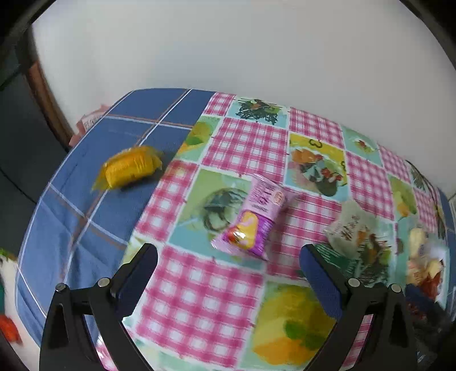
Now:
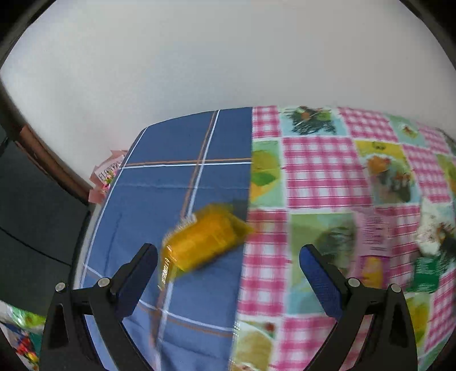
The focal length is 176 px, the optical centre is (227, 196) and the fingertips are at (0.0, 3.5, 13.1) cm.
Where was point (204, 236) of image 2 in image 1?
[129, 161]
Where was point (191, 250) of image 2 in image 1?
[118, 171]
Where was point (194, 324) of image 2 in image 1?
[104, 232]
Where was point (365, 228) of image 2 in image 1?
[254, 189]
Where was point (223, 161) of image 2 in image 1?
[173, 124]
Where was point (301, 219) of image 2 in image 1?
[207, 174]
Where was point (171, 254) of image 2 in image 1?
[106, 171]
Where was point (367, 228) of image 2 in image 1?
[256, 189]
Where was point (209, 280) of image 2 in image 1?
[126, 200]
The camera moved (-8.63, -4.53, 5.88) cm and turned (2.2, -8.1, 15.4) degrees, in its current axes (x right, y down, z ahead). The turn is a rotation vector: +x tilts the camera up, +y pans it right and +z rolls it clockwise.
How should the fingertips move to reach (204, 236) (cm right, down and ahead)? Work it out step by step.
In image 1: (129, 161)
Lens distortion: too large to triangulate
Estimated depth ≈ 16.7 cm
Right of the camera ≈ -2.2 cm
Down from the camera ≈ 4.0 cm
From the fingertips = (right, down, depth) - fingertips = (-2.2, 4.0, 16.7) - (0.0, 3.5, 13.1) = (-2.2, 0.5, 3.6) cm
Between the fingers? no
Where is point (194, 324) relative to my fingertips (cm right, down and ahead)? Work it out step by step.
In image 1: (104, 232)
Lens distortion: too large to triangulate
Estimated depth ≈ 15.8 cm
Right of the camera ≈ -3.7 cm
Down from the camera ≈ 14.5 cm
From the fingertips = (right, down, depth) - fingertips = (-3.7, 14.5, 15.8) - (0.0, 3.5, 13.1) = (-3.7, 11.0, 2.7) cm
Between the fingers? no
